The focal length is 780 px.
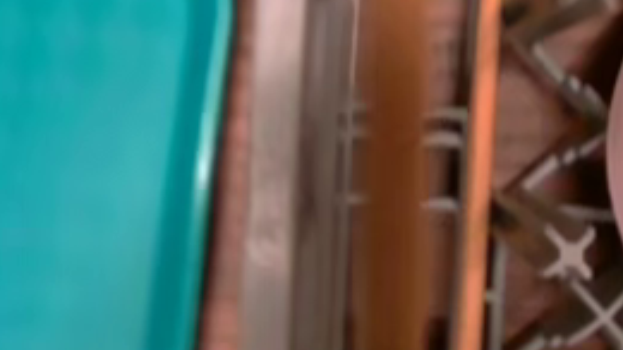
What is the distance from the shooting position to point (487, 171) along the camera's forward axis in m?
0.206

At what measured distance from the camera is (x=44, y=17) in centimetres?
24.1

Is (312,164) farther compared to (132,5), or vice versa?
(132,5)

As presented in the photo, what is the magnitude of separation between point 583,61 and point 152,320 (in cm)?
15.2

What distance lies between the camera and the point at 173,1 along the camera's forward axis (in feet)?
0.778

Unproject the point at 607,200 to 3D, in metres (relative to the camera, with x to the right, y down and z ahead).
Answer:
(0.087, 0.007, 0.221)

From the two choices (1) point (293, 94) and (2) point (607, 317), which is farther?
(2) point (607, 317)

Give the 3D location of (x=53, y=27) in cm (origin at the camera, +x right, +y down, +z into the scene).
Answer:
(-7.7, -4.5, 24.1)

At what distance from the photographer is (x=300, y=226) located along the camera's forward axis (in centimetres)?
14.6

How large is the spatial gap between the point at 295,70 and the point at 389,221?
66 millimetres

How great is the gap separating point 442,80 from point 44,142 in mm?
121

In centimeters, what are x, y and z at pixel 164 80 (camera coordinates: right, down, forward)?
(-4.4, -2.9, 23.9)

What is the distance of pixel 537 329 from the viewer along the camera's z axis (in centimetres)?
22.9

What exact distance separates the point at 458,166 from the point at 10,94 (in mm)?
137

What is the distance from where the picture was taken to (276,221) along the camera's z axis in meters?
0.143

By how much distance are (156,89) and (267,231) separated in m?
0.110

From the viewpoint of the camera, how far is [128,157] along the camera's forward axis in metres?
0.242

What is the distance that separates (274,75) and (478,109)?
82 mm

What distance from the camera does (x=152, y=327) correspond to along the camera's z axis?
24.4 cm

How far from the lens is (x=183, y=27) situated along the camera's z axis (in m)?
0.237
